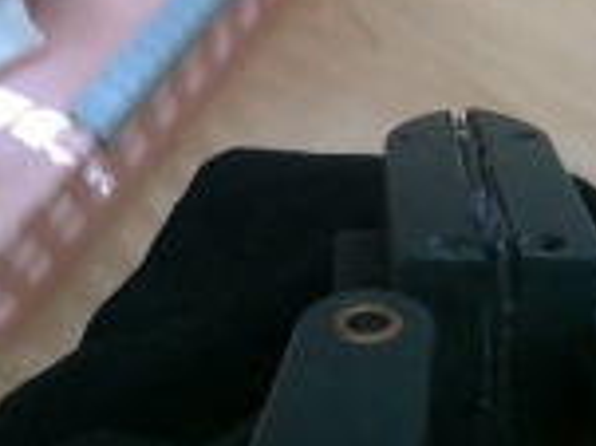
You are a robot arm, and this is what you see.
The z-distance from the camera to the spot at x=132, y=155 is 270 mm.
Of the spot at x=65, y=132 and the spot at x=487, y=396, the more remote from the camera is the spot at x=65, y=132.
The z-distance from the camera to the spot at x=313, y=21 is 310 mm.
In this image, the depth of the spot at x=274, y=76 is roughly 304 mm.
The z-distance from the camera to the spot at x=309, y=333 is 73 mm.
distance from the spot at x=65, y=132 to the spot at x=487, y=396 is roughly 151 mm
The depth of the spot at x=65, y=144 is 208 mm.
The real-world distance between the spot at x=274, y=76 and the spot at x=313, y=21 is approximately 27 mm.
